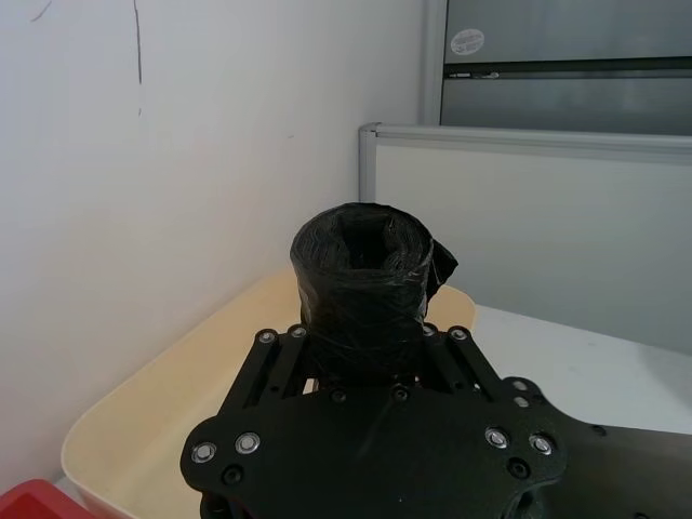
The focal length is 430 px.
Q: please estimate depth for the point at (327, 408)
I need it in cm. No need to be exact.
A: 12 centimeters
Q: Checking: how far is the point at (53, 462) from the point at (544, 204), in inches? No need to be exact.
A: 26 inches
